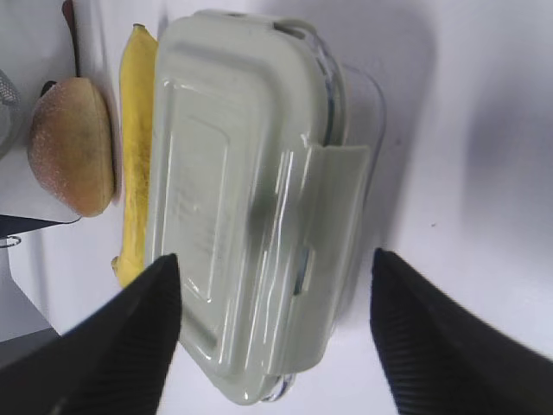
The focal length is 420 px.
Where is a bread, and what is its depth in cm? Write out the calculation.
Location: (70, 146)
Endpoints: (64, 80), (74, 209)
Size in the image = sqrt((74 - 64)**2 + (209 - 80)**2) = 129 px
True size ~ 10.6 cm
Distance from the camera = focal length * true size / size in the image = 420 * 10.6 / 129 = 34.5 cm
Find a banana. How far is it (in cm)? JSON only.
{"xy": [136, 73], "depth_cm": 25.6}
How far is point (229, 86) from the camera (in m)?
0.135
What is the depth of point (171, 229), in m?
0.180
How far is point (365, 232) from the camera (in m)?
0.180
